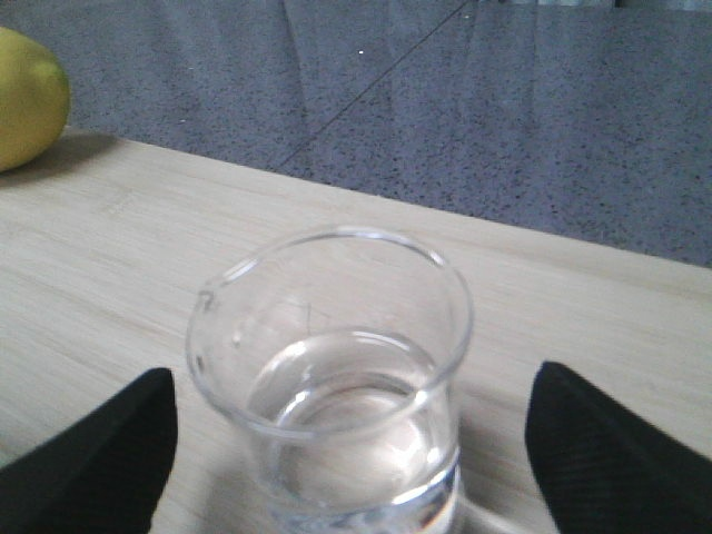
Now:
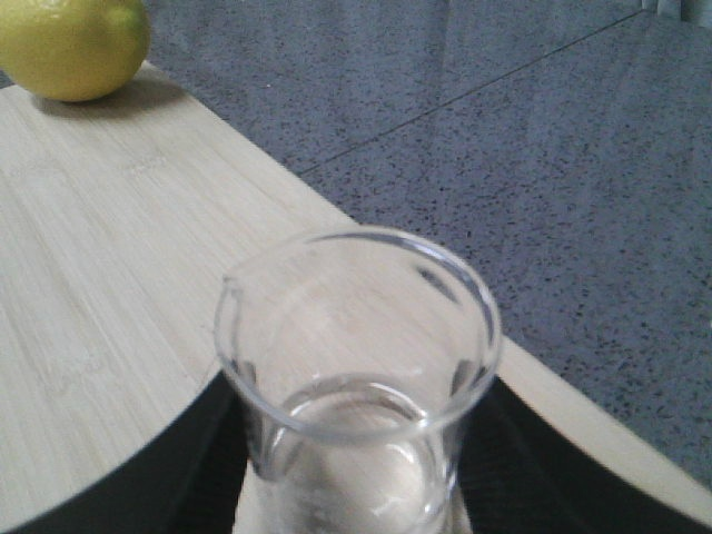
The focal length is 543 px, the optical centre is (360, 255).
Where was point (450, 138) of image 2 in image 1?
[377, 121]
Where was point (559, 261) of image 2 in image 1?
[520, 181]
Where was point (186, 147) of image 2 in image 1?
[152, 178]
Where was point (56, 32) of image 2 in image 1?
out of view
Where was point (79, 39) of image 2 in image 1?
[11, 98]
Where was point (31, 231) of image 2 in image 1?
[41, 286]
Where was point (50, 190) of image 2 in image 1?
[35, 248]
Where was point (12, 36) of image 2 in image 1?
out of view
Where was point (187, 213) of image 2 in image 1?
[194, 227]
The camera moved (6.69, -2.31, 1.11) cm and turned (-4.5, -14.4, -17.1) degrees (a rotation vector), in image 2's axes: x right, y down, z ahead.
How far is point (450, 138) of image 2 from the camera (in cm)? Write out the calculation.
In image 1: (377, 121)
Lens distortion: small
With the camera's turn undone = (377, 121) rotated by (4.5, 14.4, 17.1) degrees = (567, 100)
Parallax in x = 567 - 450 = 117 px
Pixels from centre = 567 - 360 = 207 px
Depth = (focal length * move right - pixels from centre * move ahead) / parallax = (543 * 6.69 - 207 * 1.11) / 117 = (3632.67 - 229.77) / 117 = 3402.9 / 117 = 29.1 cm
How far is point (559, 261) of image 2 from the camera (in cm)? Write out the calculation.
In image 1: (520, 181)
Lens distortion: small
With the camera's turn undone = (520, 181) rotated by (4.5, 14.4, 17.1) degrees = (709, 205)
Parallax in x = 709 - 559 = 150 px
Pixels from centre = 709 - 360 = 349 px
Depth = (focal length * move right - pixels from centre * move ahead) / parallax = (543 * 6.69 - 349 * 1.11) / 150 = (3632.67 - 387.39) / 150 = 3245.28 / 150 = 21.6 cm
